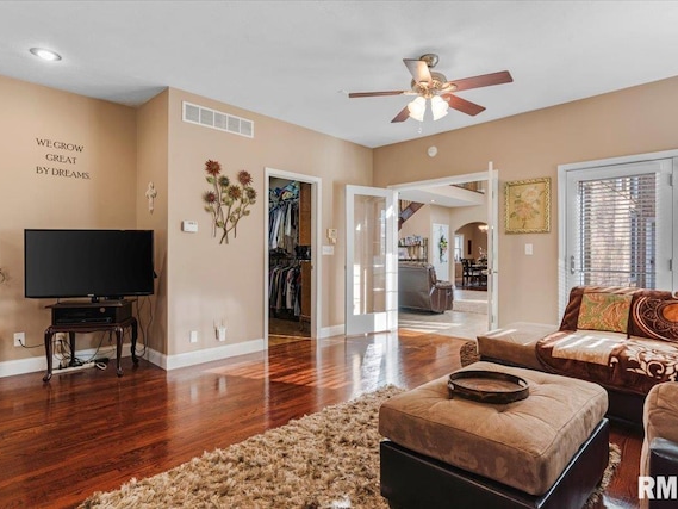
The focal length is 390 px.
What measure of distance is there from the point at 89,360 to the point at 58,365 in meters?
0.26

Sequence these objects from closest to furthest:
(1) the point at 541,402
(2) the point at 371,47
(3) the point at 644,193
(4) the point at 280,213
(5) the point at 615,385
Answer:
(1) the point at 541,402, (5) the point at 615,385, (2) the point at 371,47, (3) the point at 644,193, (4) the point at 280,213

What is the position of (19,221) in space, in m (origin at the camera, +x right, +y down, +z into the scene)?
(-3.07, -0.32, 3.87)

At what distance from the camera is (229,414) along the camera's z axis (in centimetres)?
287

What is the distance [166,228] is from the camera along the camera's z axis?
4.06 m

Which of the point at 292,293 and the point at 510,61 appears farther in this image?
the point at 292,293

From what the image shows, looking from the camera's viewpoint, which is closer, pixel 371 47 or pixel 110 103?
pixel 371 47

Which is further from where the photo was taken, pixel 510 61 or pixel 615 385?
pixel 510 61

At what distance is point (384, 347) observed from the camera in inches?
191

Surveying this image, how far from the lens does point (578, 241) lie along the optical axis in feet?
13.9

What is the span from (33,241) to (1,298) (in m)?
0.66

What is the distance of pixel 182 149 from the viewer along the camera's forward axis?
13.5ft

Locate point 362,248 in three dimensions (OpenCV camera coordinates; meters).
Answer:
(0.37, -0.09, 5.85)

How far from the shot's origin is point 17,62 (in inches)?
139

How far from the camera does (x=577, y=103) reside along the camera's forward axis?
13.7 feet

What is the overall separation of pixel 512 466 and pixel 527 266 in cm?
366

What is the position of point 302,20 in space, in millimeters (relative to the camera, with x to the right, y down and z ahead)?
(-262, -1681, 2818)

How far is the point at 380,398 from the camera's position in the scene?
3.03 meters

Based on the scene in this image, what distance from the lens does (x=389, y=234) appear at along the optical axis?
19.8 feet

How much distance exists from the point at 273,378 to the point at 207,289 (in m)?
1.32

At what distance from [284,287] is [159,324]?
267 cm

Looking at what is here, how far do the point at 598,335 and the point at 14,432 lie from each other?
4.29 meters

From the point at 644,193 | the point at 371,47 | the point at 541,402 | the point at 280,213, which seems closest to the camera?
the point at 541,402
